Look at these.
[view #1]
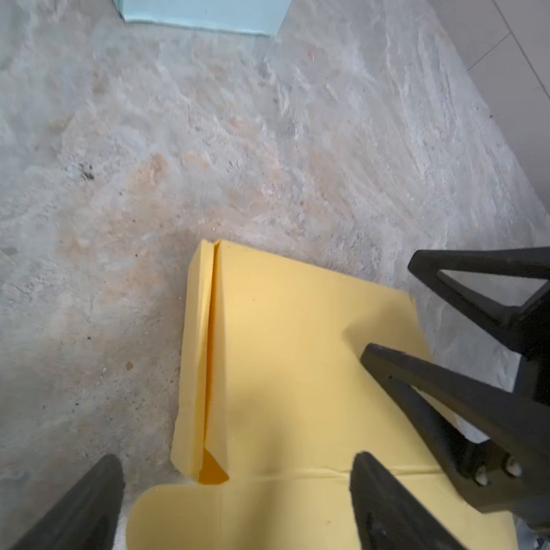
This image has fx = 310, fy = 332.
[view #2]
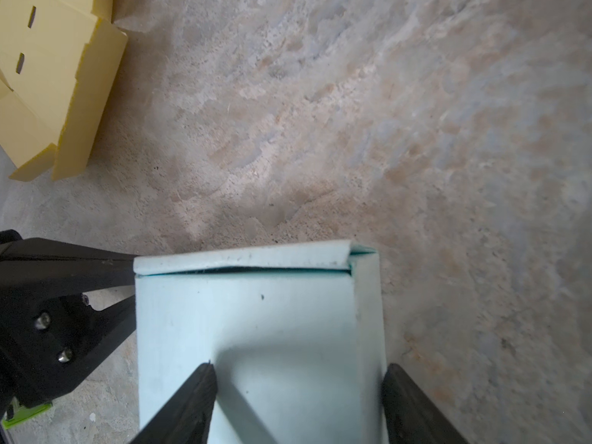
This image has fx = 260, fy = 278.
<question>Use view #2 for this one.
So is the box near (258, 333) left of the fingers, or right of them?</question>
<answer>left</answer>
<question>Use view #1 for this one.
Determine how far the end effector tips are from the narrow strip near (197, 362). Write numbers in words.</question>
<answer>five centimetres</answer>
